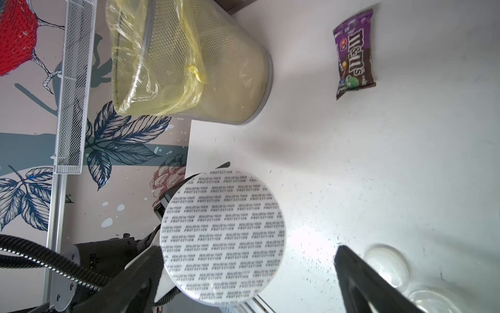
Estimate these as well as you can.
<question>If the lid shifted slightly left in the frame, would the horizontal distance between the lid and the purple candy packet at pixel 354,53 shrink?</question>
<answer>No.</answer>
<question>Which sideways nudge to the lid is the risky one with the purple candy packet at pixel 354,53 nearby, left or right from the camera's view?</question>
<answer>Right.</answer>
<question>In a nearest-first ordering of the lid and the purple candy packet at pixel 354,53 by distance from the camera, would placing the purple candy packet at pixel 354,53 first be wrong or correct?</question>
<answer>Wrong.</answer>
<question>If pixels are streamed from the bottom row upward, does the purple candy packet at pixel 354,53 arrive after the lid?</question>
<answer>Yes.</answer>
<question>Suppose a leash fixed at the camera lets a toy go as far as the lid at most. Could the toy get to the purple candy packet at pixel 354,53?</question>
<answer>No.</answer>
